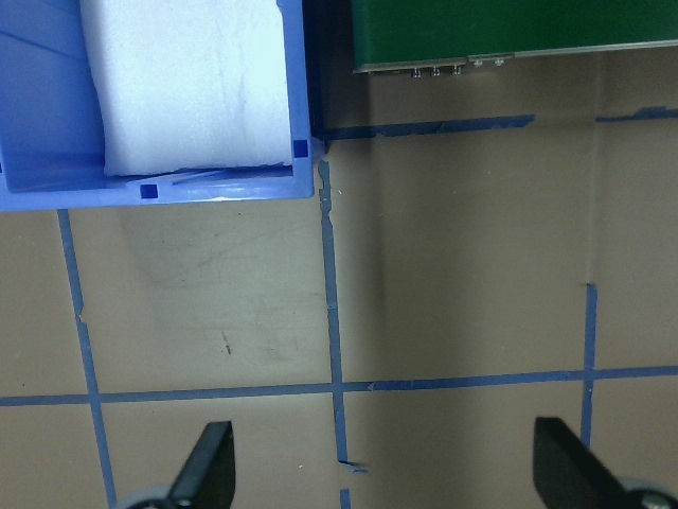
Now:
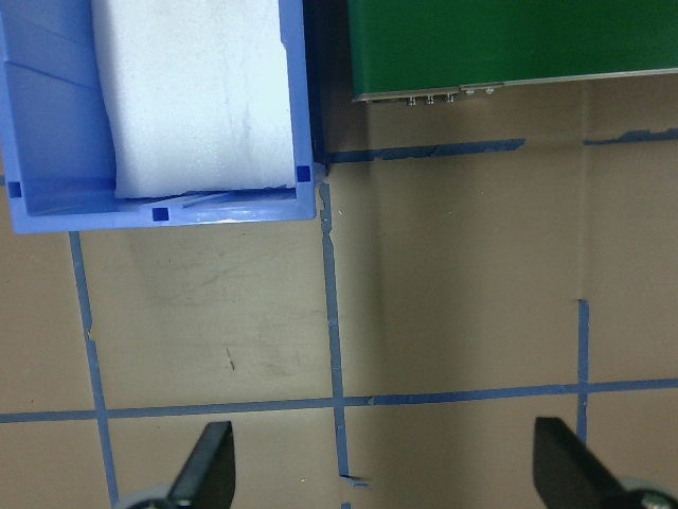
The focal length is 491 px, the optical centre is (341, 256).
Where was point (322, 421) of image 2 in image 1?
[321, 407]
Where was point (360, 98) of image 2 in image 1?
[362, 69]
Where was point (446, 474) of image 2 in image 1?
[447, 461]
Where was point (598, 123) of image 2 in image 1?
[611, 99]
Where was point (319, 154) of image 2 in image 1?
[318, 129]
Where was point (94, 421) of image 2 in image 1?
[87, 405]
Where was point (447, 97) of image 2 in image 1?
[454, 68]
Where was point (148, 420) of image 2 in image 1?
[143, 404]
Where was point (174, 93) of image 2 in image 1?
[165, 64]
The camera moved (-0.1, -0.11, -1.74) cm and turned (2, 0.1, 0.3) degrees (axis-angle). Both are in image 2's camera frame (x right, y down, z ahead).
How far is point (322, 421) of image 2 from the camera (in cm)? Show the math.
Match in image 1: (321, 407)
Lens distortion: small
With the camera's turn undone = (321, 407) rotated by (-2, -0.1, -0.3) degrees = (321, 426)
Parallax in y = 426 − 421 = 5 px, too small to triangulate
Depth ≈ 49.7 cm
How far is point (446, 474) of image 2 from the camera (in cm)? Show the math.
Match in image 1: (447, 461)
Lens distortion: small
With the camera's turn undone = (447, 461) rotated by (-2, -0.1, -0.3) degrees = (449, 481)
Parallax in y = 481 − 474 = 7 px, too small to triangulate
Depth ≈ 50.4 cm
